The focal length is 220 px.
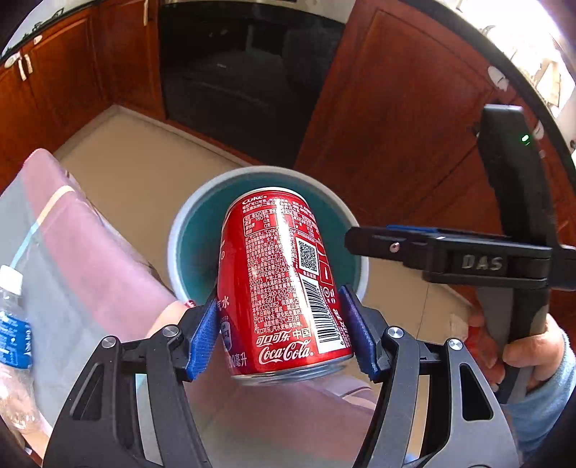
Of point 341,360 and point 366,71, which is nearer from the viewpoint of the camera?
point 341,360

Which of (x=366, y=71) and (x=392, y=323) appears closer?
(x=366, y=71)

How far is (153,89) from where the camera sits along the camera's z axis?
63.7cm

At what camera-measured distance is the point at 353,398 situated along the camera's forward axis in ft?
0.632

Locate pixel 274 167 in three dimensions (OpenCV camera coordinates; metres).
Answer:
(-0.010, -0.089, 0.287)

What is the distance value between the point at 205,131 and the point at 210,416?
83.5cm

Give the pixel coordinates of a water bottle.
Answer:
(14, 320)

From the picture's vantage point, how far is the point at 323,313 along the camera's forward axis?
85mm

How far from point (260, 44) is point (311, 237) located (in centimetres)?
53.0

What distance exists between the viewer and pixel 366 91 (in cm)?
37.7

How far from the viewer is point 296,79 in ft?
1.410

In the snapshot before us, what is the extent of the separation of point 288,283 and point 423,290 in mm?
906

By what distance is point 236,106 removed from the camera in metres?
0.576

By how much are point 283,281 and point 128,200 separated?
32.78 inches

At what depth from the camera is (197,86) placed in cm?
56.3

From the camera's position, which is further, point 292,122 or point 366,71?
point 292,122

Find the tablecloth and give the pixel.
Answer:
(90,252)

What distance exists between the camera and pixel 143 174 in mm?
738

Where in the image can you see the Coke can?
(284, 288)

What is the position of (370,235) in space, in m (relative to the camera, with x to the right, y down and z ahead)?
(0.054, 0.001, 0.127)
